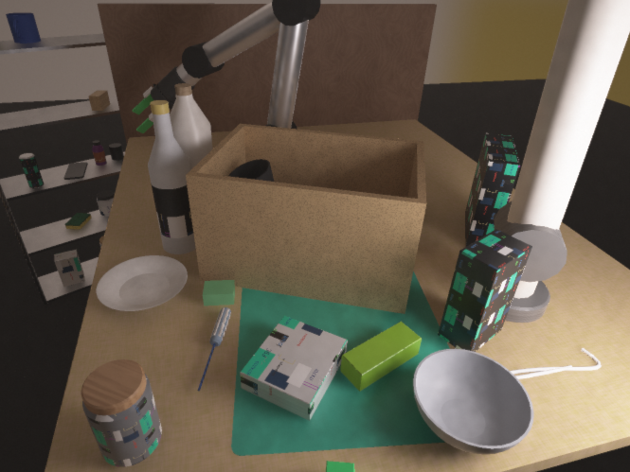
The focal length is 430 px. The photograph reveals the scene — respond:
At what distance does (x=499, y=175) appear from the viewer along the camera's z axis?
82.6 centimetres

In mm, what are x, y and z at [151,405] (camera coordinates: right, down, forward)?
(-192, 198, 504)

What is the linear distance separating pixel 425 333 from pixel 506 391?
155 mm

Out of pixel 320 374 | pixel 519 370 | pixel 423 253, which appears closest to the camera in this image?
pixel 320 374

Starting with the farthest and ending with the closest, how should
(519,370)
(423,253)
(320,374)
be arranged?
(423,253) → (519,370) → (320,374)

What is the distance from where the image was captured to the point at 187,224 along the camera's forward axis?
2.782 feet

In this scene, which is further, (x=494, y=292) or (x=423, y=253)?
(x=423, y=253)

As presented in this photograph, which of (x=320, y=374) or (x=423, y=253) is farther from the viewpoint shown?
(x=423, y=253)

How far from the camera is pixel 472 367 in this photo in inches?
24.43

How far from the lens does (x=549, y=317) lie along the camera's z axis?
76.2 centimetres

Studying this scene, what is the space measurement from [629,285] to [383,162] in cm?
52.9

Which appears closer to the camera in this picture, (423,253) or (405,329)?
(405,329)

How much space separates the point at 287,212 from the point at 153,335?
29.3cm

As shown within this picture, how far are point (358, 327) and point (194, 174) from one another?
370 millimetres

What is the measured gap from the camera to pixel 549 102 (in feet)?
1.933

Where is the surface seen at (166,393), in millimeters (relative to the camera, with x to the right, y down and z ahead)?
(-209, 221, 604)

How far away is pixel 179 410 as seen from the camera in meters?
0.582

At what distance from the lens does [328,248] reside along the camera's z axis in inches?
27.96

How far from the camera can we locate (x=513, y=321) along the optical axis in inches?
29.22

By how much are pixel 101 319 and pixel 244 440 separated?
1.107 ft

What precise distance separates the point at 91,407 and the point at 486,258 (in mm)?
522

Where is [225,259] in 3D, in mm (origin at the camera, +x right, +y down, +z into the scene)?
(-162, 42, 768)

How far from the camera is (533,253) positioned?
2.223 ft
